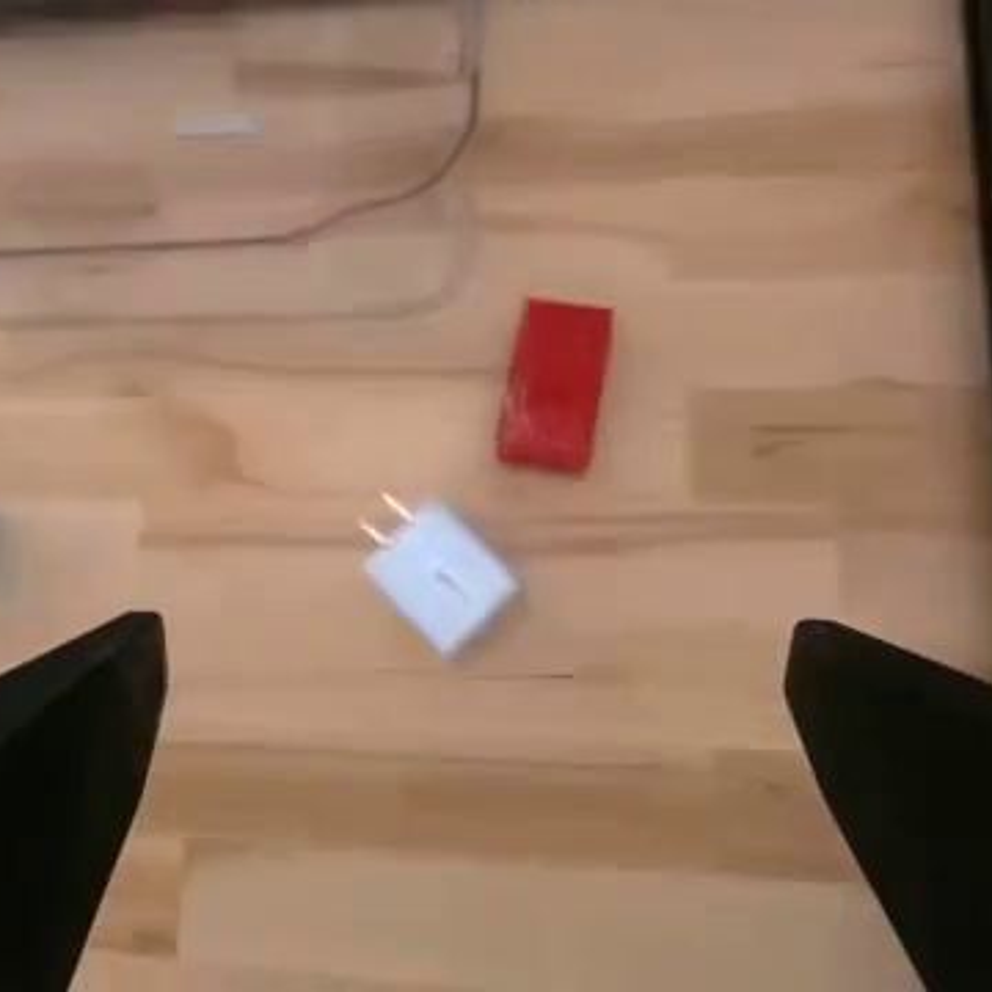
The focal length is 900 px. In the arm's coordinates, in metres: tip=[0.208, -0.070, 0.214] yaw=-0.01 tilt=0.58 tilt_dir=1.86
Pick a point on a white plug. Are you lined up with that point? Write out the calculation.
White plug: pixel (439, 577)
Where the gripper would land: (546, 670)
Offset right in the image ≈ -0.037 m
Offset up in the image ≈ 0.034 m
Image right, in the arm's axes = (cos(yaw), sin(yaw)) = (cos(-0.01), sin(-0.01)) = (1.000, -0.010)
Image up, in the arm's axes = (-sin(yaw), cos(yaw)) = (0.010, 1.000)
Move = offset right * image right + offset up * image up = -0.037 * (1.000, -0.010) + 0.034 * (0.010, 1.000) = (-0.037, 0.034) m
New position = tip + move = (0.208, -0.070) + (-0.037, 0.034) = (0.171, -0.036) m
Distance to move = sqrt((-0.037)^2 + 0.034^2) = 0.050 m
Lined up (within 0.02 m)? 0.050 >= 0.02, so no
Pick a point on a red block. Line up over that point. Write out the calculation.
Red block: pixel (555, 384)
Where the gripper would land: (546, 670)
Offset right in the image ≈ 0.007 m
Offset up in the image ≈ 0.107 m
Image right, in the arm's axes = (cos(yaw), sin(yaw)) = (cos(-0.01), sin(-0.01)) = (1.000, -0.010)
Image up, in the arm's axes = (-sin(yaw), cos(yaw)) = (0.010, 1.000)
Move = offset right * image right + offset up * image up = 0.007 * (1.000, -0.010) + 0.107 * (0.010, 1.000) = (0.008, 0.107) m
New position = tip + move = (0.208, -0.070) + (0.008, 0.107) = (0.216, 0.037) m
Distance to move = sqrt(0.008^2 + 0.107^2) = 0.107 m
Lined up before the move (within 0.02 m)? 0.107 >= 0.02, so no
